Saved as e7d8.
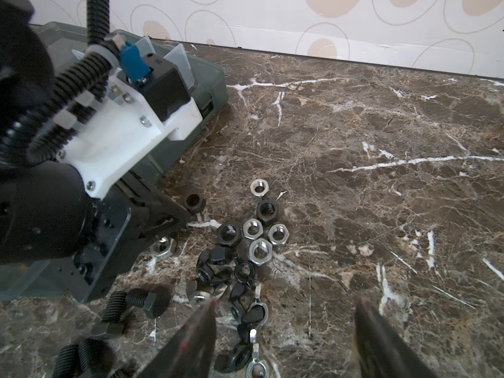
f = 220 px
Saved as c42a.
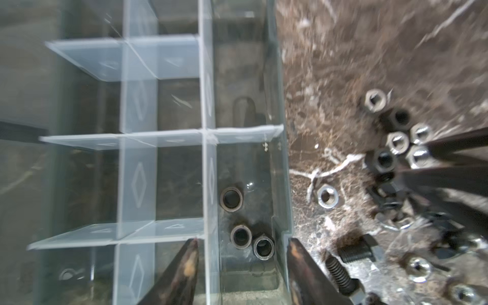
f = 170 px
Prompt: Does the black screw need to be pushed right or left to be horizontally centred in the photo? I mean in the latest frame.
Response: left

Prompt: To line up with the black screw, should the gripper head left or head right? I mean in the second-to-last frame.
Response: left

